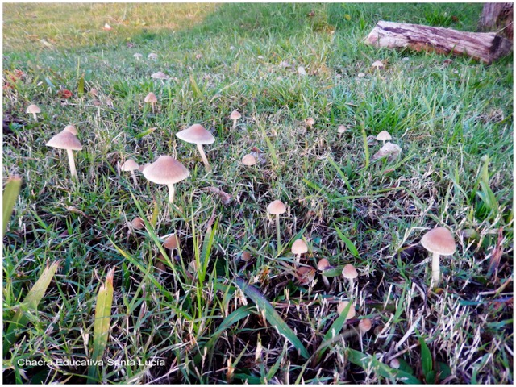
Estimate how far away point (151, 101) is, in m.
0.49
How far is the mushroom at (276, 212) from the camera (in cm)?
32.5
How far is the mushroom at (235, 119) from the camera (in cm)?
46.4
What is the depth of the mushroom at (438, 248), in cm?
27.3
